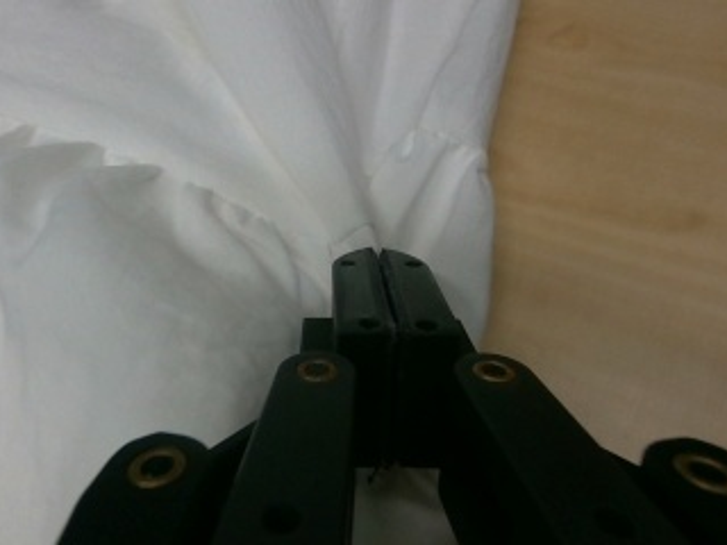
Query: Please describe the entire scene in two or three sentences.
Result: A black gripper with its jaws closed extends from the bottom of the view and appears to be pinching a piece of white fabric. The fabric is creased, has gathered seams, and covers the left and centre of the view. A light brown surface with wood grain is visible on the right.
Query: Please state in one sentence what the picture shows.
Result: The picture shows a black mechanical gripper closed on gathered white fabric that lies on a light wooden surface.
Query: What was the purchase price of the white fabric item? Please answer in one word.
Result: Unknown
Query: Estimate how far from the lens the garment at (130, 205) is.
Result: It's about 12.6 centimetres away.
